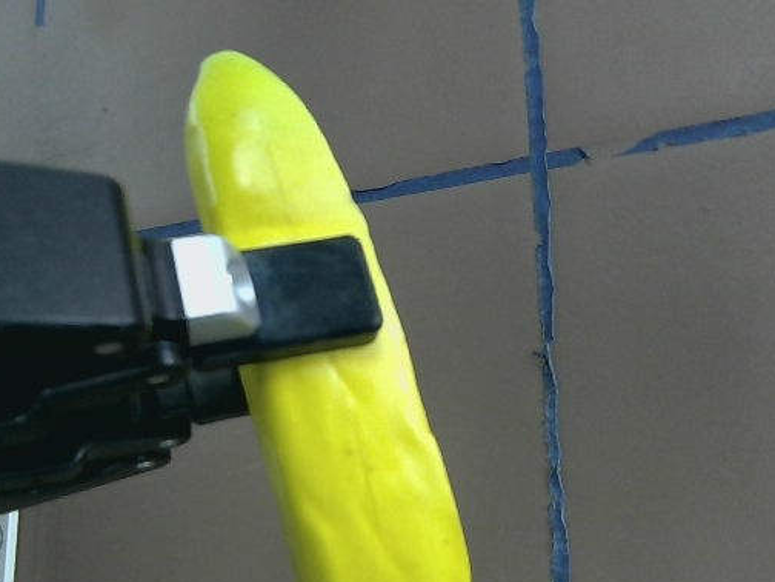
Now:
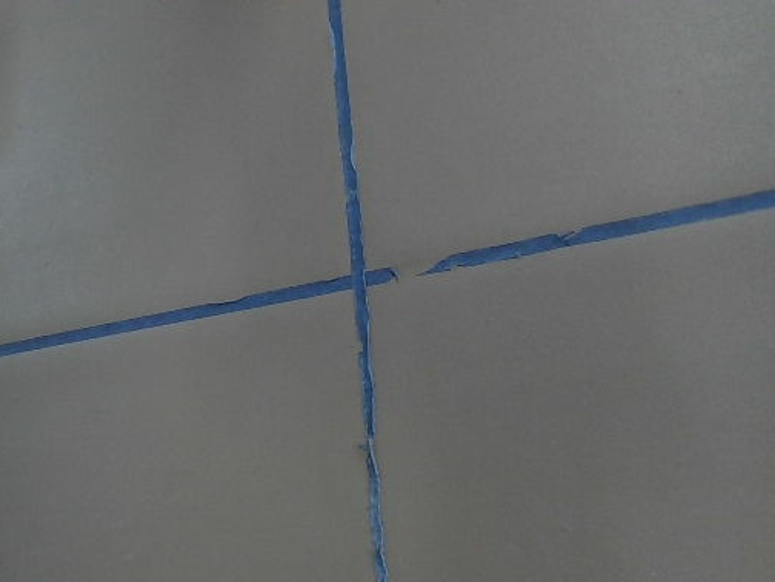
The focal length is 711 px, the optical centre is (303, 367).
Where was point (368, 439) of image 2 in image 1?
[545, 344]
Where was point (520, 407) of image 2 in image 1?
[741, 310]
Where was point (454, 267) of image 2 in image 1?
[658, 146]
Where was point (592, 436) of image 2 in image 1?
out of view
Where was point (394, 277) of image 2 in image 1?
[584, 158]
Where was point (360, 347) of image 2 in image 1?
[538, 239]
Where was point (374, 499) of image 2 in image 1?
[550, 412]
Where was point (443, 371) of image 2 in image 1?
[643, 268]
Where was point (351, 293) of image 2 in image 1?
[529, 177]
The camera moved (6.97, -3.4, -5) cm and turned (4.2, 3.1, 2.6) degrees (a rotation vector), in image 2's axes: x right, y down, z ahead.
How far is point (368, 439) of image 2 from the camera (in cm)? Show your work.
Match in image 1: (545, 344)
Lens distortion: small
Without the rotation = (545, 344) rotated by (-4.2, -3.1, -2.6) degrees = (503, 386)
Parallax in x = 503 − 368 = 135 px
Pixels from centre = 503 − 303 = 200 px
Depth = (focal length × move right − pixels from centre × move ahead) ÷ parallax = (711 × 6.97 − 200 × (-5)) ÷ 135 = (4955.67 − (-1000)) ÷ 135 = 5955.67 ÷ 135 = 44.1 cm
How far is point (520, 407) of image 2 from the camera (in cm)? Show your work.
Match in image 1: (741, 310)
Lens distortion: small
Without the rotation = (741, 310) rotated by (-4.2, -3.1, -2.6) degrees = (686, 345)
Parallax in x = 686 − 520 = 166 px
Pixels from centre = 686 − 303 = 383 px
Depth = (focal length × move right − pixels from centre × move ahead) ÷ parallax = (711 × 6.97 − 383 × (-5)) ÷ 166 = (4955.67 − (-1915)) ÷ 166 = 6870.67 ÷ 166 = 41.4 cm
